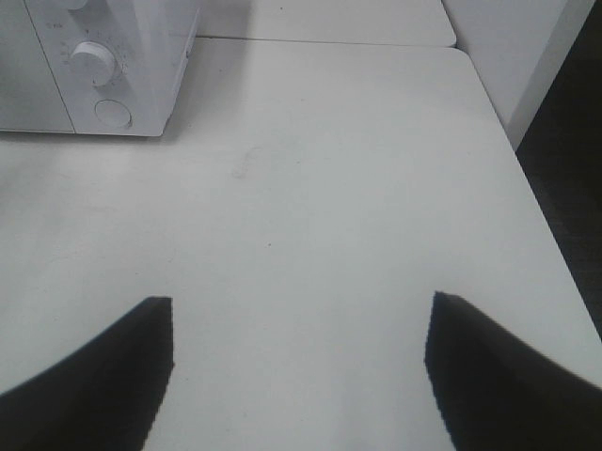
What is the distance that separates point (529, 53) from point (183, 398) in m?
0.51

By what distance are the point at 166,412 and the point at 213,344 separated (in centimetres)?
5.9

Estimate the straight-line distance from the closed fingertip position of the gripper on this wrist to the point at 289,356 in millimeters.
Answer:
268

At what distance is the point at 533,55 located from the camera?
535 mm

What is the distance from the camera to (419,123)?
0.58 meters

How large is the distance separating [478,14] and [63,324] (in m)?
0.65

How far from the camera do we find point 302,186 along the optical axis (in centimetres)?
49.9

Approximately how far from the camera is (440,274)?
0.43 m

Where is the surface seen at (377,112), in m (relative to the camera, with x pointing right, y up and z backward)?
(0.097, 0.120, -0.594)

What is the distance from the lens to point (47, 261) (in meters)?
0.42

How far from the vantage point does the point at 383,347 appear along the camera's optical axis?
0.38 m

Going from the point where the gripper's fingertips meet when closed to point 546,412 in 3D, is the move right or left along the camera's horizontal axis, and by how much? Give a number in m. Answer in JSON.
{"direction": "right", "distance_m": 0.036}

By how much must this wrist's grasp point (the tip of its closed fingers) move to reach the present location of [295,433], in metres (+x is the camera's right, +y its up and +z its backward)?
(-0.004, -0.130, -0.216)

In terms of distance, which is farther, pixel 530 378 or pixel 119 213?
pixel 119 213

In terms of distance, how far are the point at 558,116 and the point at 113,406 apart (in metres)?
2.00

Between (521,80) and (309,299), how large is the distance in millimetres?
374

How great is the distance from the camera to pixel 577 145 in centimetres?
166.2

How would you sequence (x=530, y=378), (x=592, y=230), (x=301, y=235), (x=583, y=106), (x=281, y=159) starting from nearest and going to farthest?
(x=530, y=378)
(x=301, y=235)
(x=281, y=159)
(x=592, y=230)
(x=583, y=106)

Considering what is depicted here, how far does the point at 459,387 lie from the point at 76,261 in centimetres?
39.8

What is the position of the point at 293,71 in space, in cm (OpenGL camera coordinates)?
(-0.9, 18.5, -64.3)

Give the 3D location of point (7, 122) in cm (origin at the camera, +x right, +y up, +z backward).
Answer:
(-31.0, 9.0, -50.2)

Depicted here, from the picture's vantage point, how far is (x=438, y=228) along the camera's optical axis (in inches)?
18.52

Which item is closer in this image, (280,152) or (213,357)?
(213,357)

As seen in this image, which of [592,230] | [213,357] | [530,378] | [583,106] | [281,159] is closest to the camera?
[530,378]

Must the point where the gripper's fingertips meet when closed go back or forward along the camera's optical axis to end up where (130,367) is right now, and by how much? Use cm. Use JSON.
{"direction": "back", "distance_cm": 2.9}

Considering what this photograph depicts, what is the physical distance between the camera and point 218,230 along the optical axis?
0.45m

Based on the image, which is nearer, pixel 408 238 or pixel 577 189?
pixel 408 238
